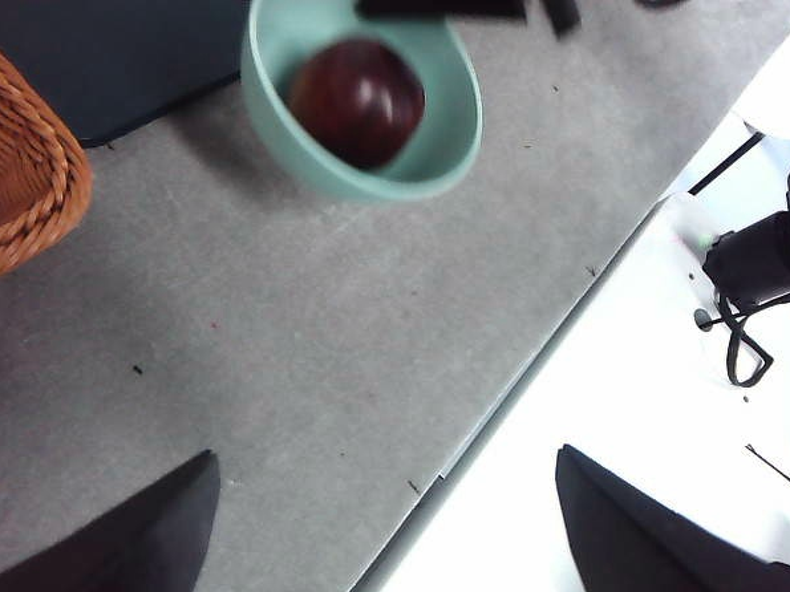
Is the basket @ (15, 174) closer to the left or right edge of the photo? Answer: left
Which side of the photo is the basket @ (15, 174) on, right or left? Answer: left
